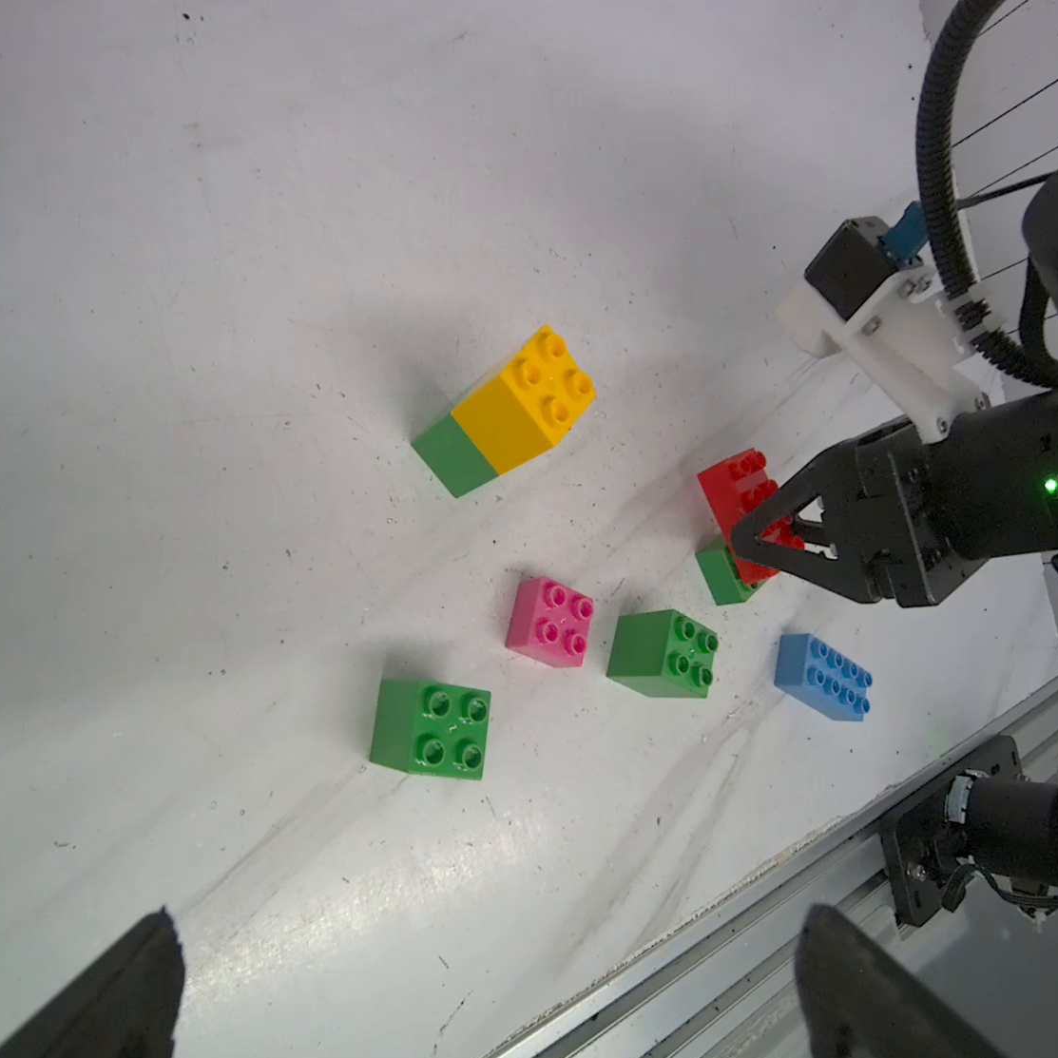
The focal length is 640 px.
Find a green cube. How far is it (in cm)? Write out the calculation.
Pixel: (428, 715)
Edges: (375, 721), (486, 734)
Apparent span = √((486 - 375)² + (734 - 721)²) = 112 px
Actual span ≈ 4.4 cm
Depth = focal length × actual span / apparent span = 640 × 4.4 / 112 = 25.1 cm
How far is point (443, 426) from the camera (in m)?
0.27
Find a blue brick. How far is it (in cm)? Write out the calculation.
Pixel: (815, 671)
Edges: (779, 652), (870, 705)
Apparent span = √((870 - 779)² + (705 - 652)²) = 105 px
Actual span ≈ 6.5 cm
Depth = focal length × actual span / apparent span = 640 × 6.5 / 105 = 39.6 cm
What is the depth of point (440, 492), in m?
0.29
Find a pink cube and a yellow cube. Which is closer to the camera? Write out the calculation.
Pink cube: pixel (548, 631), depth ≈ 28.7 cm
Yellow cube: pixel (529, 401), depth ≈ 22.6 cm
Comparison: 22.6 < 28.7
Closer: yellow cube
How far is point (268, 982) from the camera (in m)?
0.23
